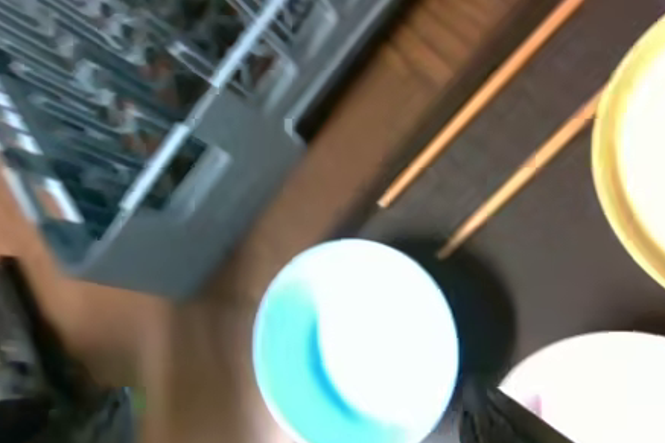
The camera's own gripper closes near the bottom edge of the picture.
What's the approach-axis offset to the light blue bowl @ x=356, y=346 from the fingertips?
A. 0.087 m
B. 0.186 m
B
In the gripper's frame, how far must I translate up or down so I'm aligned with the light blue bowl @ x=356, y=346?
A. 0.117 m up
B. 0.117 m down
B
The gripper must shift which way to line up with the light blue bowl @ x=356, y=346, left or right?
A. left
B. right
B
